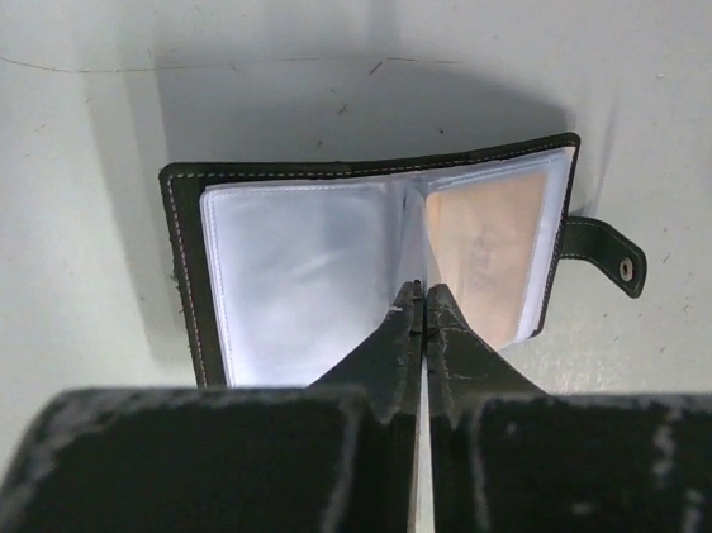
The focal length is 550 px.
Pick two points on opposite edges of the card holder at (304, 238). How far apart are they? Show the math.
Actual size: about 18.4 cm
Edges: (176, 279), (632, 244)
Apparent size = sqrt((632 - 176)^2 + (279 - 244)^2) = 457 px
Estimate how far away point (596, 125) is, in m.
0.230
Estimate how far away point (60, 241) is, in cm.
19.0
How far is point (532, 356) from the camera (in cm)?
28.0
